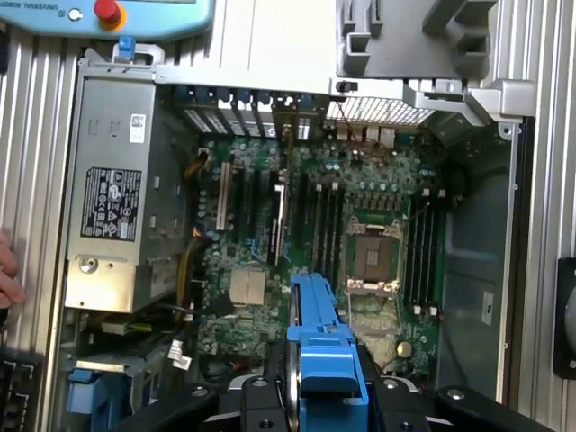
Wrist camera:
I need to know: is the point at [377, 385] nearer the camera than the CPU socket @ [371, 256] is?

Yes.

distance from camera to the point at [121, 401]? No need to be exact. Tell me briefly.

It's roughly 381 mm from the lens.

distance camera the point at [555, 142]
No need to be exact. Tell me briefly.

That's 481 mm.

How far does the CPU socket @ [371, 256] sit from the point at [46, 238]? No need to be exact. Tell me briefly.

The distance is about 450 mm.

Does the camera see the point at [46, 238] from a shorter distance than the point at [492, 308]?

No.

